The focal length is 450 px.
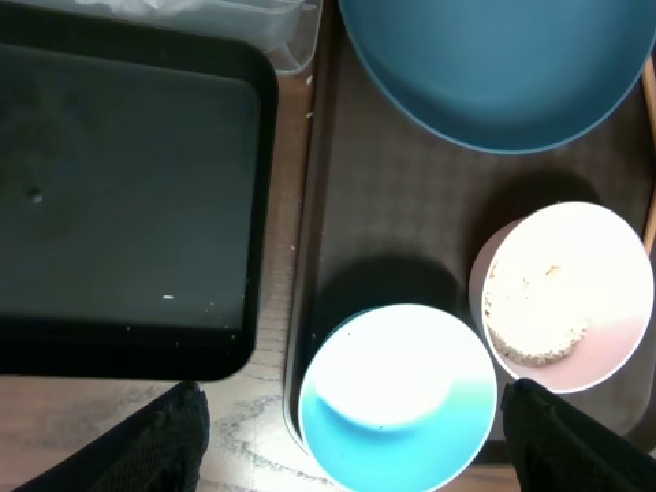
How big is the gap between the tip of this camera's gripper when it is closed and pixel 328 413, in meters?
0.214

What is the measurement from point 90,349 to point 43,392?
1.59 inches

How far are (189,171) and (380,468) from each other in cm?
22.1

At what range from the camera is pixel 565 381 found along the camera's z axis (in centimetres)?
27.9

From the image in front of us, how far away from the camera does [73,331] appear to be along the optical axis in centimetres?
27.6

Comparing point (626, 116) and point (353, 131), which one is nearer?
point (353, 131)

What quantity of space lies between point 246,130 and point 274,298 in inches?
4.22

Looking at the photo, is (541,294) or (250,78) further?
(541,294)

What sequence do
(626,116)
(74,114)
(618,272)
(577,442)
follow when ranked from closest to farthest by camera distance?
(577,442) < (74,114) < (618,272) < (626,116)

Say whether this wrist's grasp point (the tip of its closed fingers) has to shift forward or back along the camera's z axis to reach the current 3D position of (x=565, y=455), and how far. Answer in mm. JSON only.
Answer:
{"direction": "back", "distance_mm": 32}

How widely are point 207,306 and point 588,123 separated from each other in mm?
259

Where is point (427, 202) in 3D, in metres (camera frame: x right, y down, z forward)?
(0.067, -0.029, 0.296)

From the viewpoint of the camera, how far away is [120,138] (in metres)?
0.269

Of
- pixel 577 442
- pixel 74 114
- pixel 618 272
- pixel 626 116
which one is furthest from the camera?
pixel 626 116

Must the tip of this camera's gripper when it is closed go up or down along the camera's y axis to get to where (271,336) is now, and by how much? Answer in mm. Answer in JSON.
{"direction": "down", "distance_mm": 25}

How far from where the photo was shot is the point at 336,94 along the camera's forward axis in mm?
283

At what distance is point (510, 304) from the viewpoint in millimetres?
292

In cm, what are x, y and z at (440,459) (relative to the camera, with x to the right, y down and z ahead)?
(7.1, 13.5, 27.4)

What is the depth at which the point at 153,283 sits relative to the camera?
279 mm

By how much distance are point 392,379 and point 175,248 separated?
0.546ft

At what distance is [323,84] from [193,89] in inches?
3.10

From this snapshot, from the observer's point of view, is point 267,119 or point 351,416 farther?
point 351,416

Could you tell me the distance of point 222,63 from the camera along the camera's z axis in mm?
261

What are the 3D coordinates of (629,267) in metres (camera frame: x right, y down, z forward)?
(0.197, 0.014, 0.278)

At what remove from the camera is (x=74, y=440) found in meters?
0.283

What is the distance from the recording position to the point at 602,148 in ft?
1.013

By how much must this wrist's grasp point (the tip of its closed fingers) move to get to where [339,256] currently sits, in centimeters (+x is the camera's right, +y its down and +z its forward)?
(0.4, -2.7, 19.6)
